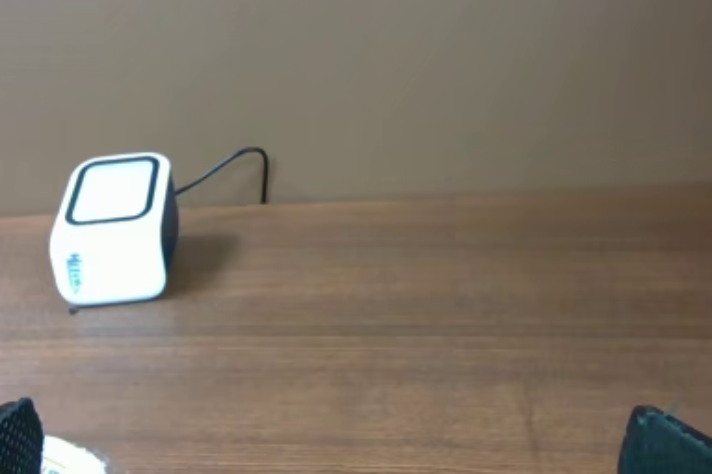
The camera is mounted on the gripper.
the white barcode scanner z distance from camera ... 472 mm
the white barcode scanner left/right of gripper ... left
